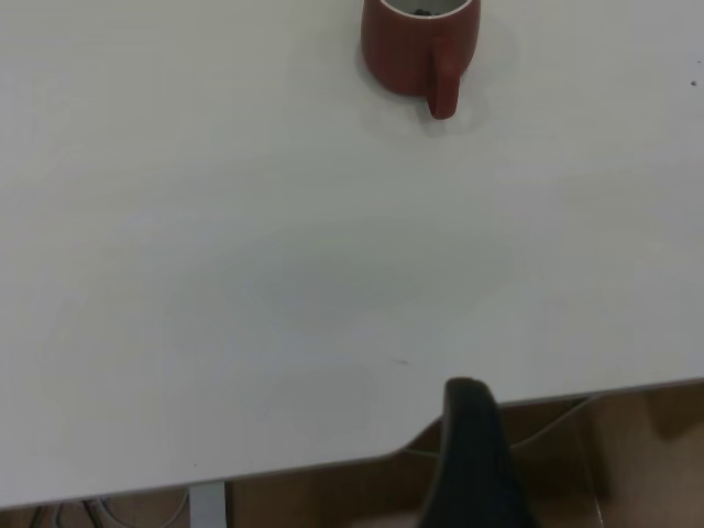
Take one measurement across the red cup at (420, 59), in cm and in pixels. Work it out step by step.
Actual size: about 8.5 cm
Edge pixels: (365, 59), (470, 59)
Size in pixels = 470 - 365 = 105 px
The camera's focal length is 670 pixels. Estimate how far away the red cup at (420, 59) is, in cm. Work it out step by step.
Depth = focal length * actual size / size in pixels = 670 * 8.5 / 105 = 54.2 cm
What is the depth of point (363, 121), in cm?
55.2
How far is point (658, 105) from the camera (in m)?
0.559
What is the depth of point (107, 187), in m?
0.528
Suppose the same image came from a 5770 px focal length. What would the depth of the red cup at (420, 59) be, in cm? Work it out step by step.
Depth = focal length * actual size / size in pixels = 5770 * 8.5 / 105 = 467.1 cm
